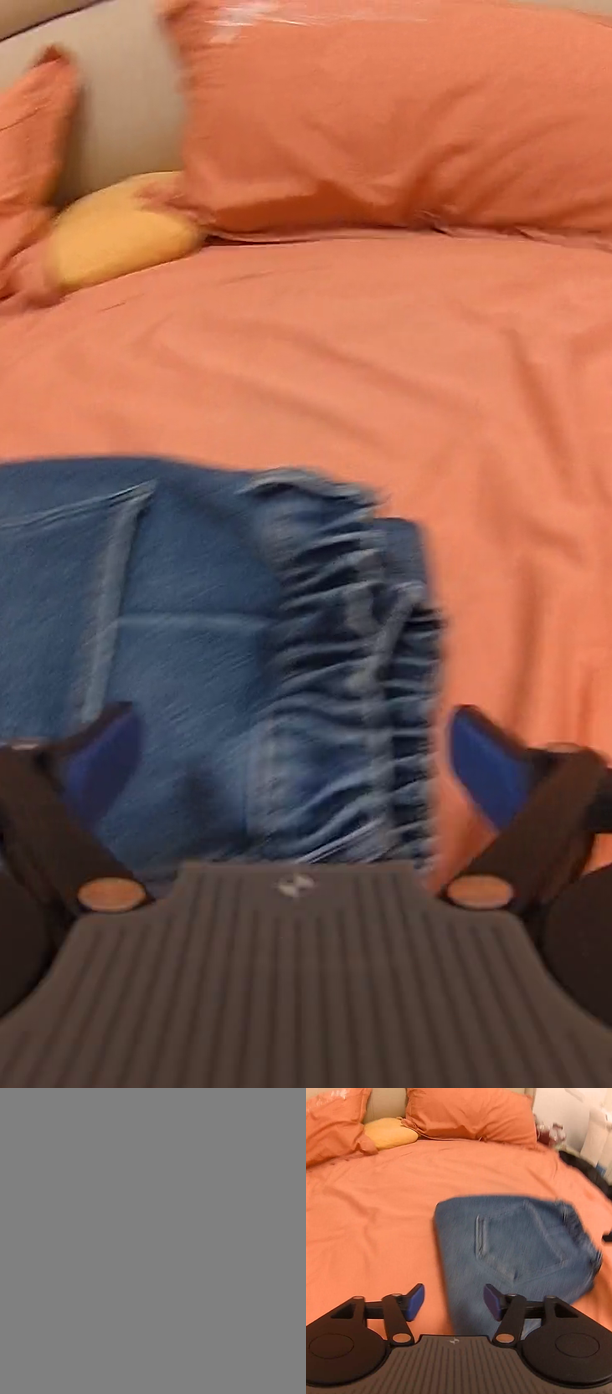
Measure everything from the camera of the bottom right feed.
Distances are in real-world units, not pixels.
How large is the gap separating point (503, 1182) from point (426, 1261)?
0.32 metres

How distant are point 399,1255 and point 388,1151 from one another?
43.1 cm

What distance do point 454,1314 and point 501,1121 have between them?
0.75 meters

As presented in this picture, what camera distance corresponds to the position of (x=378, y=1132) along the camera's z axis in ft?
1.67

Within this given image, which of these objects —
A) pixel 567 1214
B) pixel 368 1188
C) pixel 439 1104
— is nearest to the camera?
pixel 567 1214

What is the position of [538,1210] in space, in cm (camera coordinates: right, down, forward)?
(14.8, -5.8, 29.9)

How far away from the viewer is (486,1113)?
0.58 m

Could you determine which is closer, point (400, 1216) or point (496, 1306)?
point (496, 1306)

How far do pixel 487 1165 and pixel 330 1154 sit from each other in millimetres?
546

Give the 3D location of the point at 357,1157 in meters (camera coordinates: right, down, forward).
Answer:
(-0.345, -0.290, 0.476)

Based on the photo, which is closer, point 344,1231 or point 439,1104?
point 344,1231

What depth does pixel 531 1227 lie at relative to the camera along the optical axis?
27.8 cm

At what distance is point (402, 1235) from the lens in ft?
1.00

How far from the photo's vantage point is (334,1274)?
236mm

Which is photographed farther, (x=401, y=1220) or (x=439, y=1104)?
(x=439, y=1104)

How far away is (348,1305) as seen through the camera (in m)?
0.08

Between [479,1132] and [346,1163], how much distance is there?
1.730 feet

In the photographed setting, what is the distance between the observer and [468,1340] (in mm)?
59

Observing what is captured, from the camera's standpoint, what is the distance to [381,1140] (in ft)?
1.66

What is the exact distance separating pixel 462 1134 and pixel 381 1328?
0.70 m

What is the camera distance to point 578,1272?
25.1 cm

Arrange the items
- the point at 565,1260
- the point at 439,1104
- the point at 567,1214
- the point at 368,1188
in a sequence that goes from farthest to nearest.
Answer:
1. the point at 439,1104
2. the point at 368,1188
3. the point at 567,1214
4. the point at 565,1260

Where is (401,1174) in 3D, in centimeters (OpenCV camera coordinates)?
(-15.4, -18.0, 42.5)
